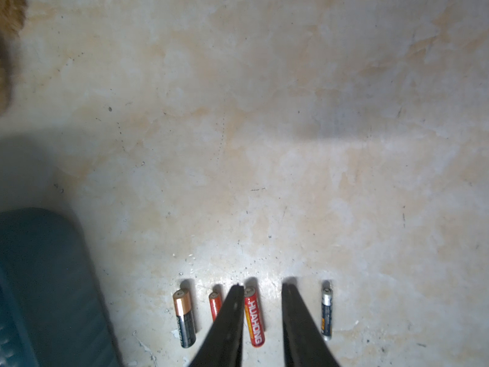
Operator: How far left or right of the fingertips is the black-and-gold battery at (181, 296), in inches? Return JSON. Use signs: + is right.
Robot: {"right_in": -2.8}
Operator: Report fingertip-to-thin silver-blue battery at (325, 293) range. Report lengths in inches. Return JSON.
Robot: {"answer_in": 4.4}
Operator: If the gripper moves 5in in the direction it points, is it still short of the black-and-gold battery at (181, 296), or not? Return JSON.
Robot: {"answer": false}
